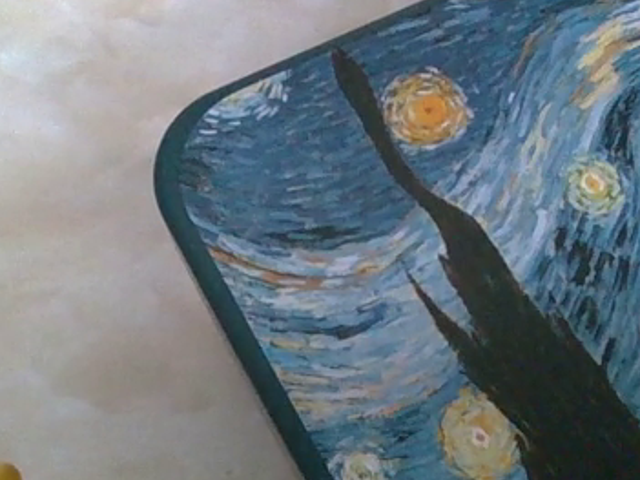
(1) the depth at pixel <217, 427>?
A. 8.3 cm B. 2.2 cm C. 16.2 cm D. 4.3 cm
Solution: C.
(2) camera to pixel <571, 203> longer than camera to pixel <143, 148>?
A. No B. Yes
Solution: A.
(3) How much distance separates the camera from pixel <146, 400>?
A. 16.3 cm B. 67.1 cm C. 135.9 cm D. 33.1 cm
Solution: A.
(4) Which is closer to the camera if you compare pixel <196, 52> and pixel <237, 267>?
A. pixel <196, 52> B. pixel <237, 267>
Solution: B.
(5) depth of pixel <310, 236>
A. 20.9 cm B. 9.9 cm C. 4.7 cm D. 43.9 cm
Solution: B.
